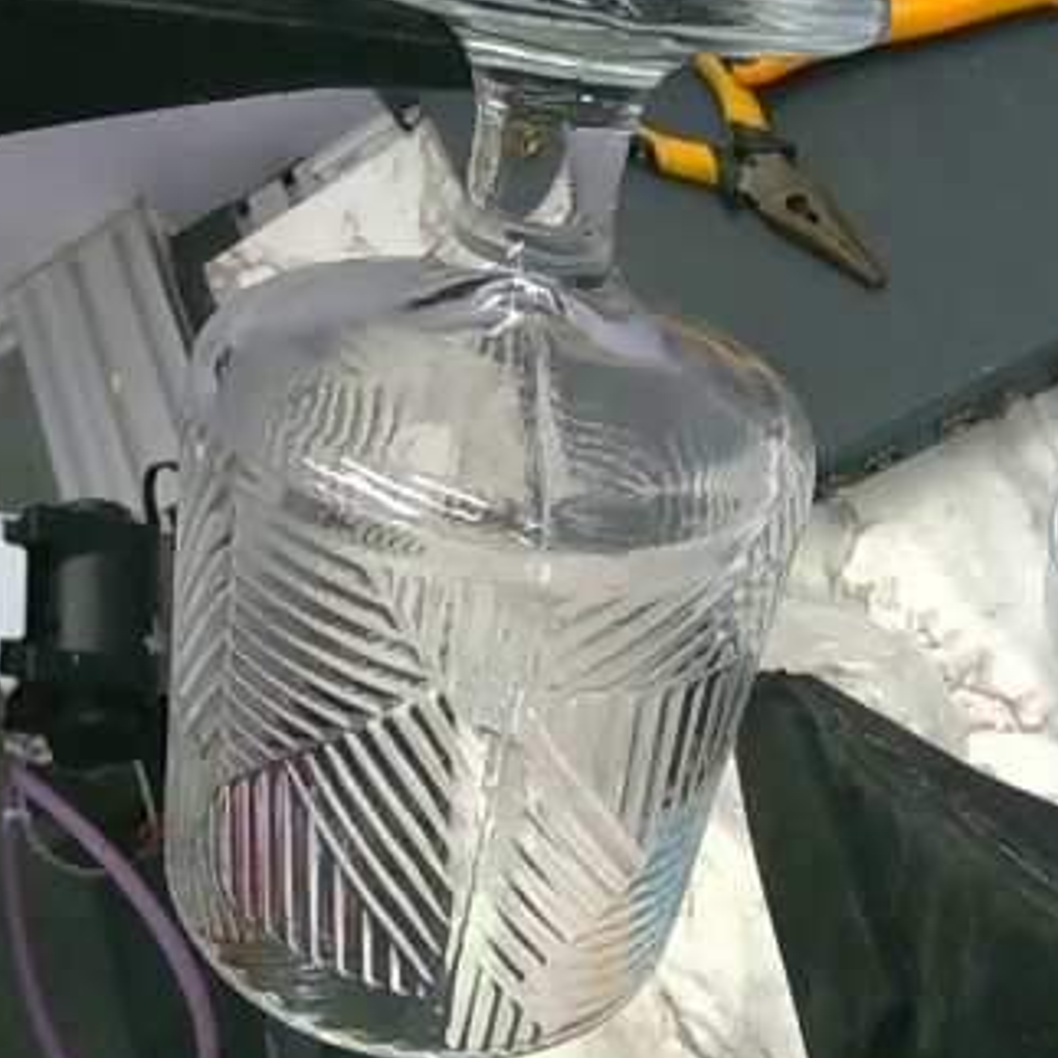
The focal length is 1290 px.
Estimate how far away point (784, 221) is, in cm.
48.9
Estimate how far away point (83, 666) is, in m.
0.442
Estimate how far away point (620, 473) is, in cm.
11.3
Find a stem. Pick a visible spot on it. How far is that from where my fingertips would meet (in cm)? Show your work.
Where the fingertips would meet: pixel (378, 702), depth ≈ 14.9 cm
Stem: pixel (555, 132), depth ≈ 11.7 cm
Ahead = object depth - fingertip depth = 11.7 - 14.9 = -3.2 cm
Right of the fingertips ≈ 1.7 cm
Down from the fingertips ≈ -5.6 cm
Total distance = √(ahead² + right² + down²) = √((-3.2)² + 1.7² + (-5.6)²) = 6.7 cm
